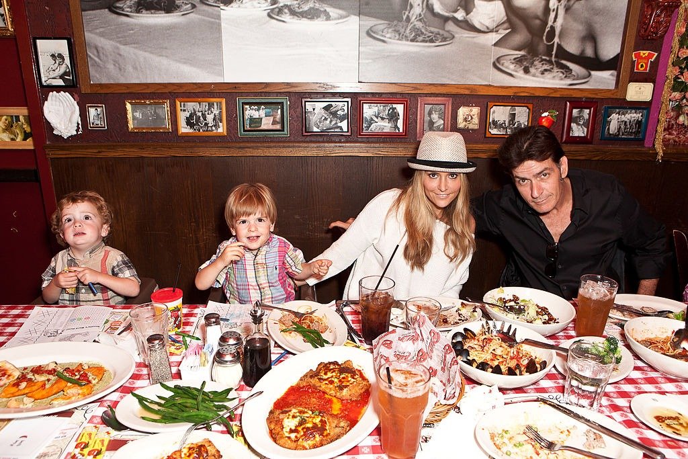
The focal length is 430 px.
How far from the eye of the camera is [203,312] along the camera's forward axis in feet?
5.78

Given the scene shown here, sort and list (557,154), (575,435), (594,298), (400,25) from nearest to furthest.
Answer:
1. (575,435)
2. (594,298)
3. (557,154)
4. (400,25)

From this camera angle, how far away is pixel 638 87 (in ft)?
10.1

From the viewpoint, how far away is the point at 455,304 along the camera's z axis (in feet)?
5.92

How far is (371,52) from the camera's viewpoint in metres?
2.88

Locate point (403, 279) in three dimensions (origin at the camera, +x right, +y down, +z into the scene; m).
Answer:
(0.33, 0.28, 2.40)

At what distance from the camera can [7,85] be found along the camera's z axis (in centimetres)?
311

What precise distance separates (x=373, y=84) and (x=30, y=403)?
8.28 feet

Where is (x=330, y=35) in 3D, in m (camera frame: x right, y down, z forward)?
(-0.09, -1.30, 2.86)

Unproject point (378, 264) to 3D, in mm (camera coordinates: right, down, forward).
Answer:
(201, 203, 2490)

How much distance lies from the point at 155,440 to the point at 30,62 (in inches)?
115

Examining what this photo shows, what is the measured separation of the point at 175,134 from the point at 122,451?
2.44 metres

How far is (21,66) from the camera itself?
2.95 meters

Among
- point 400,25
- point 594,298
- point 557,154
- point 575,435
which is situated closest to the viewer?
point 575,435

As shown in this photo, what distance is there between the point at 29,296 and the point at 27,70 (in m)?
1.84

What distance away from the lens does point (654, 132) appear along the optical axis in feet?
10.3

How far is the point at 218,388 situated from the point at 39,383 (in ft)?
1.79

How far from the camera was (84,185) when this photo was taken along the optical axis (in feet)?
10.00

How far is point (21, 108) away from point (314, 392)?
3247 millimetres

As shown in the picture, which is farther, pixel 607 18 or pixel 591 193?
pixel 607 18

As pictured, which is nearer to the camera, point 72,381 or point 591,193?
point 72,381

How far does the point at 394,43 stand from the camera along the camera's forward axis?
288 cm

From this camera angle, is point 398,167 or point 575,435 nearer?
point 575,435
